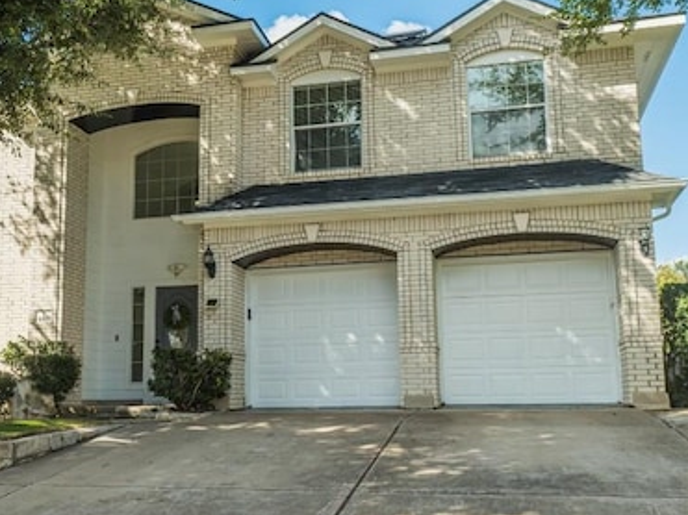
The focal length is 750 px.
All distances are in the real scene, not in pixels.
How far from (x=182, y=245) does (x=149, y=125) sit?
2719 mm

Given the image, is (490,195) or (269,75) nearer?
(490,195)

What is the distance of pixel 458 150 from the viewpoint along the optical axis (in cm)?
1327

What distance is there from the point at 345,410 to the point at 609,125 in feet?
21.1

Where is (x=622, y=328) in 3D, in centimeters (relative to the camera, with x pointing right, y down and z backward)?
(415, 108, -1160)

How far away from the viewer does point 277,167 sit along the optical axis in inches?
545

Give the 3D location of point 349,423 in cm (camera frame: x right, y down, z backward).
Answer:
(7, 230, -1037)

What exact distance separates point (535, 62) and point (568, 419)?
6.35m

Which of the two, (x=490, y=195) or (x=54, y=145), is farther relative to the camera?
(x=54, y=145)

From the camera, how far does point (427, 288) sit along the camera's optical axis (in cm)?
1218

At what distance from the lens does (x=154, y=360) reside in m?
12.2

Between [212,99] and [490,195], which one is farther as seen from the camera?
[212,99]

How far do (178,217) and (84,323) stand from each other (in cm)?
340

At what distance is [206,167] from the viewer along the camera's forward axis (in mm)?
13752

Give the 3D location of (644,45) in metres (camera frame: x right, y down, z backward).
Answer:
(4.93, -3.50, -12.90)

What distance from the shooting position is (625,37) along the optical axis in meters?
12.6

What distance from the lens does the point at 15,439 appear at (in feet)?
27.9

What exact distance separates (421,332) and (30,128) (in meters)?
8.59

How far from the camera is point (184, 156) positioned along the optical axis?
15.4 m

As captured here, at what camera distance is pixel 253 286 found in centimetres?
1334

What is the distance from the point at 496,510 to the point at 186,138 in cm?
1133
